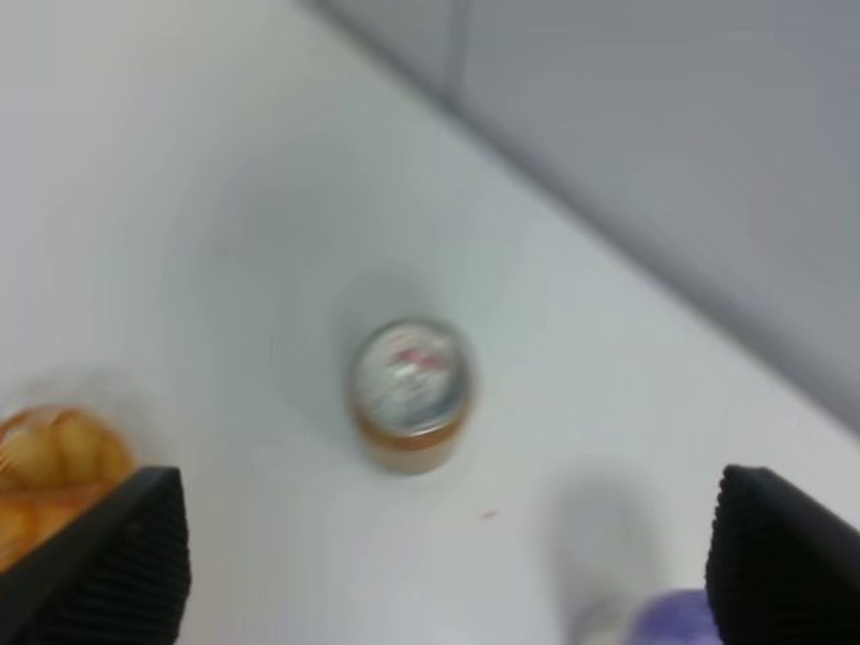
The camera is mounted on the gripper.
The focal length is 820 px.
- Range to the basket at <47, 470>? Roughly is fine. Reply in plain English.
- Maybe 0.44 metres.
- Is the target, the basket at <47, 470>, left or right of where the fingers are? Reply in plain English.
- I'd say left.
